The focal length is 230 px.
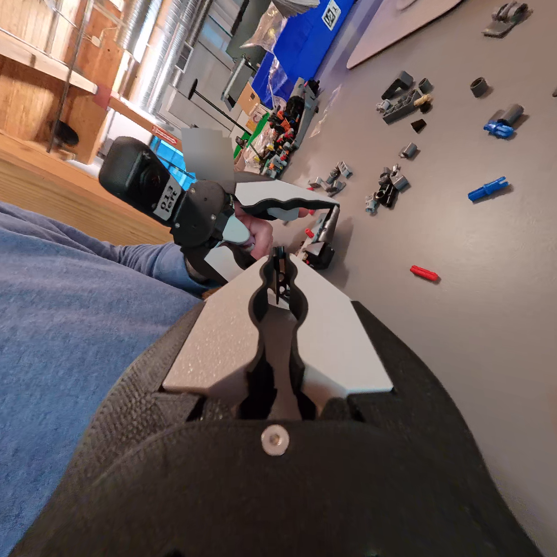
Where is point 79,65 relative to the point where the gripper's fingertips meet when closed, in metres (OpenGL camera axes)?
(-3.171, 3.372, -3.568)

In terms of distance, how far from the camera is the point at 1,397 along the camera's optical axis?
0.155 m

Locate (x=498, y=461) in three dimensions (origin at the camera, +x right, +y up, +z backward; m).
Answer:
(0.079, -0.066, -0.084)

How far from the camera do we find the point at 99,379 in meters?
0.189

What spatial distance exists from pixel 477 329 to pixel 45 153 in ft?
3.506

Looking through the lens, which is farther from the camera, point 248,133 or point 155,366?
point 248,133

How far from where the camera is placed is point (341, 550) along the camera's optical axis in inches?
1.44

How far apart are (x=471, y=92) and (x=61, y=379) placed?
1.179ft

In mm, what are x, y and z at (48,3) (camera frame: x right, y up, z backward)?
(-2651, 3170, -2698)

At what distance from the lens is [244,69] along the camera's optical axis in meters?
1.644

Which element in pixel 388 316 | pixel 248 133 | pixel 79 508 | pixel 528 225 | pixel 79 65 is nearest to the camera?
pixel 79 508

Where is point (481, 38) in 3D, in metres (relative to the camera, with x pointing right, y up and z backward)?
(0.149, 0.176, -0.171)

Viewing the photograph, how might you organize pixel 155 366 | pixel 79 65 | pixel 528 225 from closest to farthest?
pixel 155 366 → pixel 528 225 → pixel 79 65

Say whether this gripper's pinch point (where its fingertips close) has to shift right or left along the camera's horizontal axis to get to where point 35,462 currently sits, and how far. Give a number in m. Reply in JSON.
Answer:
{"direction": "left", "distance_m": 0.151}

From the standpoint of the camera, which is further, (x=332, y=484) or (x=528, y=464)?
(x=528, y=464)

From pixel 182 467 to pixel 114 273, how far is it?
311 millimetres

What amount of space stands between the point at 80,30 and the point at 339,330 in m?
4.858

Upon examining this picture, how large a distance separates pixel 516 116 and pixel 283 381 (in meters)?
0.226

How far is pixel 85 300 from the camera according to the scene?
0.235 metres

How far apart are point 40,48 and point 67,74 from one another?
15.76 inches

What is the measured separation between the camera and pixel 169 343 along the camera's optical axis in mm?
76

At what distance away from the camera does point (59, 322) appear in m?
0.206

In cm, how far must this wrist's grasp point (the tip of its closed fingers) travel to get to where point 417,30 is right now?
30.7

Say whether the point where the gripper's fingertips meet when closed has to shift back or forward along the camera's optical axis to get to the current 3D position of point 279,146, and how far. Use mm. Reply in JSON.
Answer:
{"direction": "forward", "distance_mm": 283}

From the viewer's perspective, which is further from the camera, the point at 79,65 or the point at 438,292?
the point at 79,65

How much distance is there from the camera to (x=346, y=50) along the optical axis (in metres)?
0.419

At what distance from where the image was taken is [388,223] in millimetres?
174
